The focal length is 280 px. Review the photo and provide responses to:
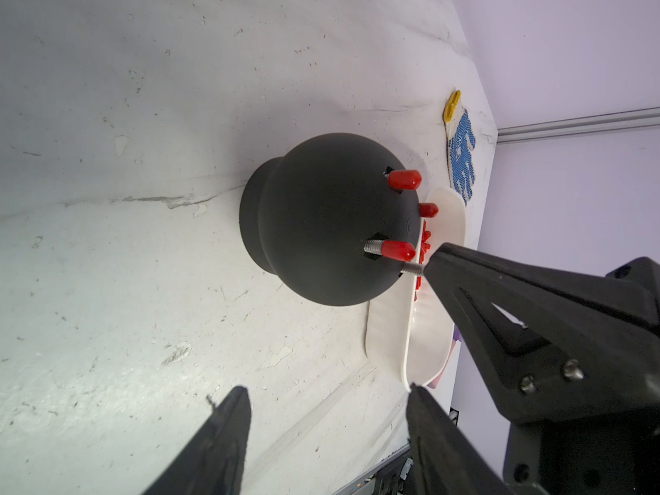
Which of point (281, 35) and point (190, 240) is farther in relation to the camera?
point (281, 35)

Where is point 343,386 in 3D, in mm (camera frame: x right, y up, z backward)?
(17, -160, -348)

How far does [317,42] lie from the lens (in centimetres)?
25.7

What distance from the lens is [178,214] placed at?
0.187 meters

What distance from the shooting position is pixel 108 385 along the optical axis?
170 mm

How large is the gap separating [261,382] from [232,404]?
0.190 m

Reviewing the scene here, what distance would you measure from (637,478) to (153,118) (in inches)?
10.32

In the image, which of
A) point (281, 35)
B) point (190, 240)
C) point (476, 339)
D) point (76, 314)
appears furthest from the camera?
point (281, 35)

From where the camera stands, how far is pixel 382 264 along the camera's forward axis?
16.8 cm

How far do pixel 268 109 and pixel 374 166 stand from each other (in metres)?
0.115

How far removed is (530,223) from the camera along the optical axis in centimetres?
72.1

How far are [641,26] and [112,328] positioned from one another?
808mm

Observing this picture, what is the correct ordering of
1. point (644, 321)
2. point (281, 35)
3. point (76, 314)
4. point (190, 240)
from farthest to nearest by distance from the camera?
point (281, 35) > point (190, 240) > point (76, 314) > point (644, 321)

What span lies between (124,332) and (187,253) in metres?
0.056

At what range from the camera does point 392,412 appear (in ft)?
1.497

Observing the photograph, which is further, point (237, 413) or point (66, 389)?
point (66, 389)

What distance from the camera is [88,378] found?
0.162m

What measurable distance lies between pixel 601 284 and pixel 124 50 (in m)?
0.259

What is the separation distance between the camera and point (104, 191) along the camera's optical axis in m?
0.158

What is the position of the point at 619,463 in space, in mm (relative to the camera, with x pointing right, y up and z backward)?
(97, -68, -93)

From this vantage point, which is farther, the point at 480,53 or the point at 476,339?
the point at 480,53

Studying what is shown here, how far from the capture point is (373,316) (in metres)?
0.358

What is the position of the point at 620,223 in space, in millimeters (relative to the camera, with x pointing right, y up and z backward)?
(644, 49, -610)
